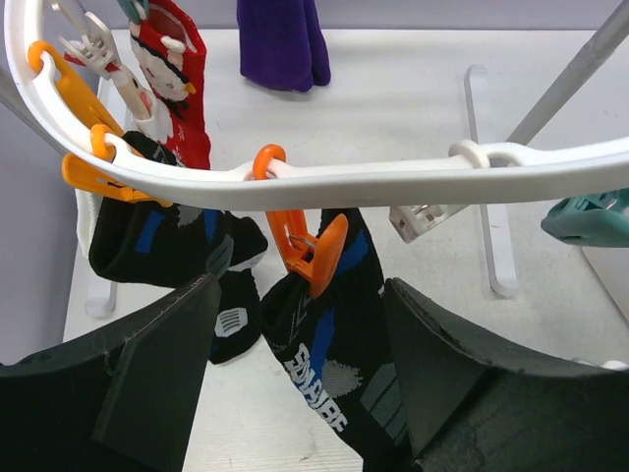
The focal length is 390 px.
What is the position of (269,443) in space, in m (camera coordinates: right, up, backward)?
(-0.053, -0.254, -0.479)

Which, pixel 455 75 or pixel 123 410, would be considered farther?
pixel 455 75

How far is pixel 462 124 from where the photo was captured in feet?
2.03

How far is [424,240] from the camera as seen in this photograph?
0.56 meters

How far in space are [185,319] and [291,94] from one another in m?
0.58

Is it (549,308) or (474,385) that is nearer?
(474,385)

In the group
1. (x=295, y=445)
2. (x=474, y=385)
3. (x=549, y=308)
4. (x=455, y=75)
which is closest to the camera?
(x=474, y=385)

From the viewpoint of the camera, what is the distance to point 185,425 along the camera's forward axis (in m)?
0.11

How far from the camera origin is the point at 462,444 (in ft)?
0.24

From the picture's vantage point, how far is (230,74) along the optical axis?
0.64 meters

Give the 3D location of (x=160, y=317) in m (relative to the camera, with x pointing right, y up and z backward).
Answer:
(-0.039, -0.020, -0.100)

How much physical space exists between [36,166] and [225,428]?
16.14 inches

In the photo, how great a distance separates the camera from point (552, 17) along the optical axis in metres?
0.65

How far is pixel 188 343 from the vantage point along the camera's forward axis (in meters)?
0.12

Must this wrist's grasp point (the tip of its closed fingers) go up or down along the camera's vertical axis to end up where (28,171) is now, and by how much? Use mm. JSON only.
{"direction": "up", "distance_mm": 102}

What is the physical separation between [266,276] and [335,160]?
0.680ft

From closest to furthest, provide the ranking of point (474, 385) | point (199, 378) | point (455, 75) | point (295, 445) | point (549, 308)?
point (474, 385)
point (199, 378)
point (295, 445)
point (549, 308)
point (455, 75)

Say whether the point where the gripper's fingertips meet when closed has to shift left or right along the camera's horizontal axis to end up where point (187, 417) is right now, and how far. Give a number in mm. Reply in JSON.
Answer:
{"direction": "left", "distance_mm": 33}

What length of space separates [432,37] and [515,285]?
444mm

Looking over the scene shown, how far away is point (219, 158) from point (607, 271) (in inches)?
22.53

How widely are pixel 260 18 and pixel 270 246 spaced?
12.27 inches

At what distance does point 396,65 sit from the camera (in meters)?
0.65

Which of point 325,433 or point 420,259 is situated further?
point 420,259

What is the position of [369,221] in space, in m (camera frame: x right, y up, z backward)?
(0.083, 0.027, -0.566)

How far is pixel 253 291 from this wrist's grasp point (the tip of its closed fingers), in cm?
32.2

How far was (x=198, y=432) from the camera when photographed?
0.48 metres

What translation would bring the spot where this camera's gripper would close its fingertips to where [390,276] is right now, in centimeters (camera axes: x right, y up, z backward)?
(11.5, -3.4, -39.4)
